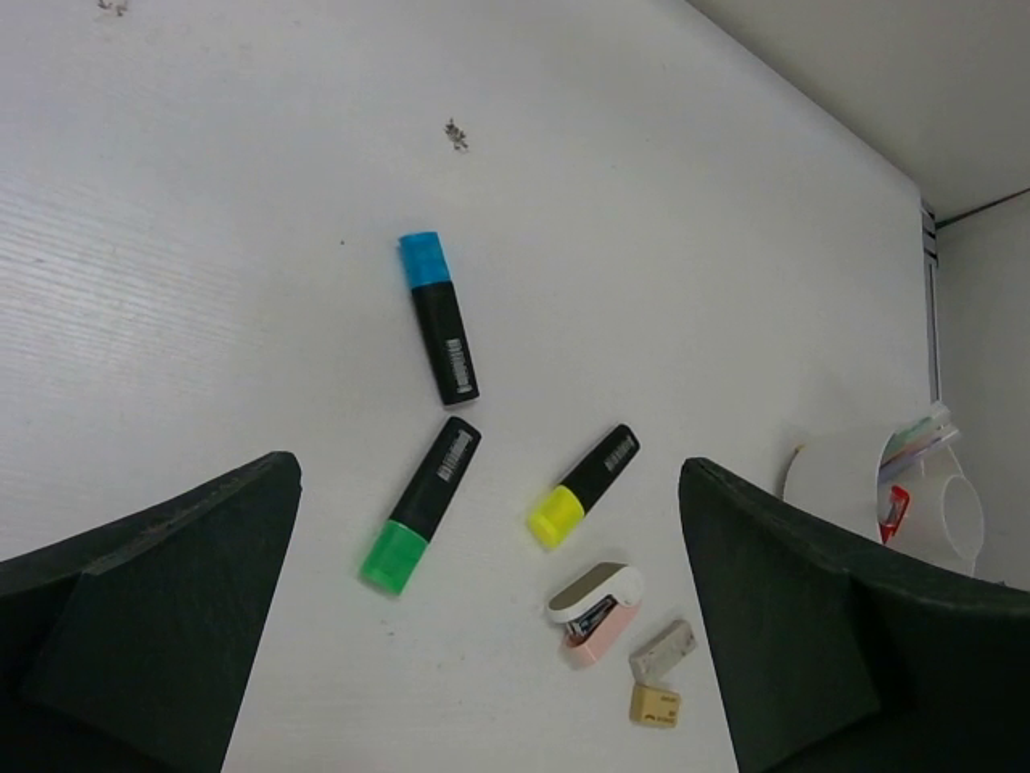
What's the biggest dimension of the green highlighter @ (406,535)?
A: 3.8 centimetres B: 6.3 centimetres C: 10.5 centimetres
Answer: C
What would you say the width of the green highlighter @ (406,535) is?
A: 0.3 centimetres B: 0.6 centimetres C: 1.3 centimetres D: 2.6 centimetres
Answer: D
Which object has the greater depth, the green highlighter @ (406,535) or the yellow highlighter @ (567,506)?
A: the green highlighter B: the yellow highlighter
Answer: B
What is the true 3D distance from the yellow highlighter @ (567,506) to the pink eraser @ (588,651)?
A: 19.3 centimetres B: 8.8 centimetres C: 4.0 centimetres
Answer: B
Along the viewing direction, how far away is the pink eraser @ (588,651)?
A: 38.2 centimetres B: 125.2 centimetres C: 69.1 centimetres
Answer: A
